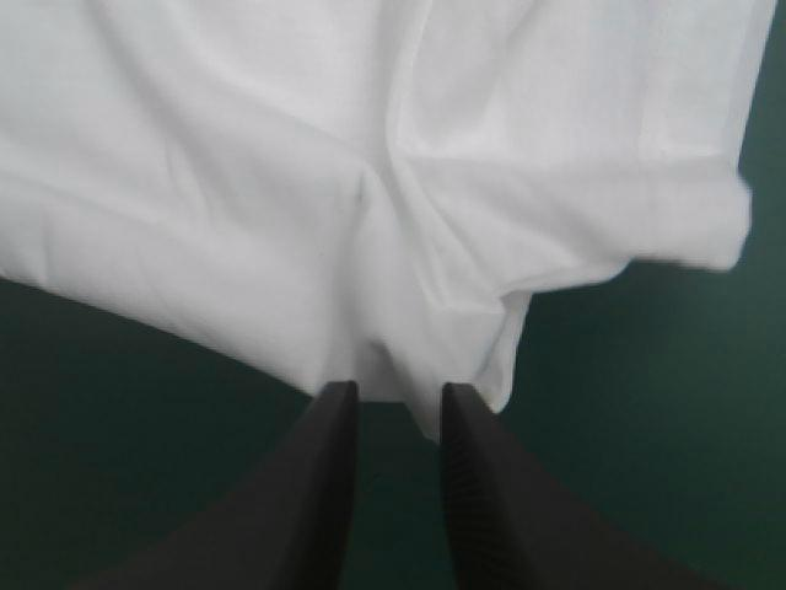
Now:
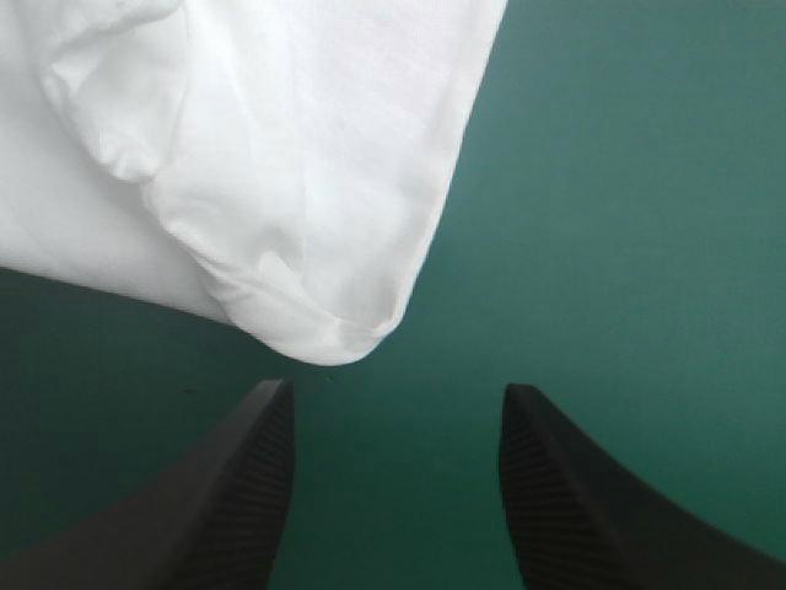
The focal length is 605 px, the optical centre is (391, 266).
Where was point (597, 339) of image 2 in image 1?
[753, 411]
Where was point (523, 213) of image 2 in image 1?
[636, 271]
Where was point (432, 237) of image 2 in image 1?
[527, 306]
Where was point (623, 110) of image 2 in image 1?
[750, 144]
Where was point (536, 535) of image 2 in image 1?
on the gripper
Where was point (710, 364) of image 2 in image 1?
out of view
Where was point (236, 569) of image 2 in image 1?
on the gripper
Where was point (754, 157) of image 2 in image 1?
out of view
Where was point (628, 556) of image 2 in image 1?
on the gripper
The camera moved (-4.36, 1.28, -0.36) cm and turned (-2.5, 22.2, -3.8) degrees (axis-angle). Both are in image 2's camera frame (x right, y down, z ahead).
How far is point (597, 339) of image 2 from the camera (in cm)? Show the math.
Match in image 1: (753, 411)
Lens distortion: small
Corrected for the turn = (753, 411) rotated by (2.5, -22.2, 3.8) degrees = (474, 380)
Parallax in x = 474 - 597 = -123 px
Pixels from centre = 474 - 391 = 83 px
Depth = (focal length * move right - pixels from centre * move ahead) / parallax = (605 * (-4.36) - 83 * (-0.36)) / (-123) = (-2637.8 - (-29.88)) / (-123) = -2607.92 / (-123) = 21.2 cm
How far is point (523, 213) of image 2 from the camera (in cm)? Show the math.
Match in image 1: (636, 271)
Lens distortion: small
Corrected for the turn = (636, 271) rotated by (2.5, -22.2, 3.8) degrees = (390, 252)
Parallax in x = 390 - 523 = -133 px
Pixels from centre = 390 - 391 = -1 px
Depth = (focal length * move right - pixels from centre * move ahead) / parallax = (605 * (-4.36) - (-1) * (-0.36)) / (-133) = (-2637.8 - 0.36) / (-133) = -2638.16 / (-133) = 19.8 cm
